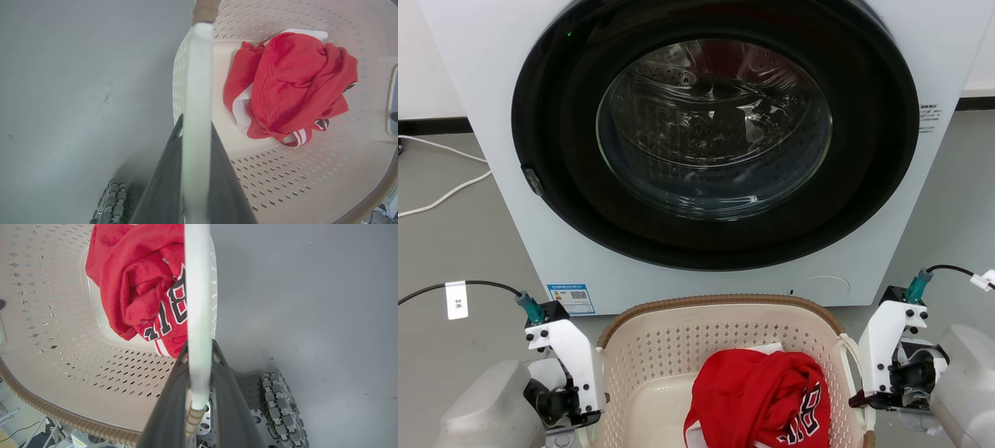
> Judge whether the spot at (22, 302) lies more than 14 cm away from the camera. Write 1 for yes and 0 for no.
1
